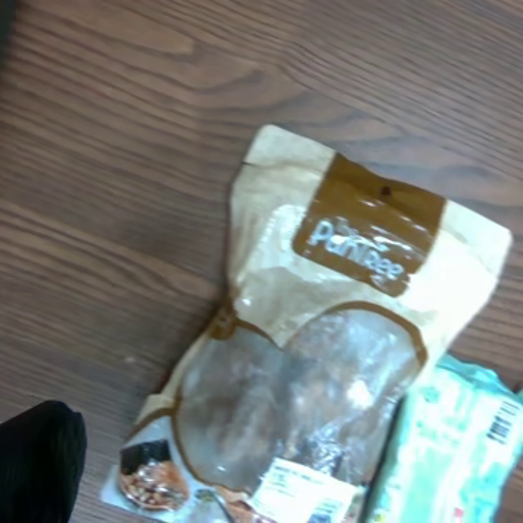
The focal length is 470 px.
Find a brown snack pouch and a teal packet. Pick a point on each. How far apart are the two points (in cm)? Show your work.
Brown snack pouch: at (327, 327), depth ≈ 24.6 cm
Teal packet: at (451, 451), depth ≈ 27.0 cm
Difference across the image ≈ 10.4 cm
Depth difference = 27.0 - 24.6 = 2.4 cm
Distance = √(difference across the image² + depth difference²) = √(10.4² + 2.4²) = 10.7 cm
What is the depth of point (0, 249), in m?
0.262
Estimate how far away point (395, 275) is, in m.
0.256
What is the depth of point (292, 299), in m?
0.243
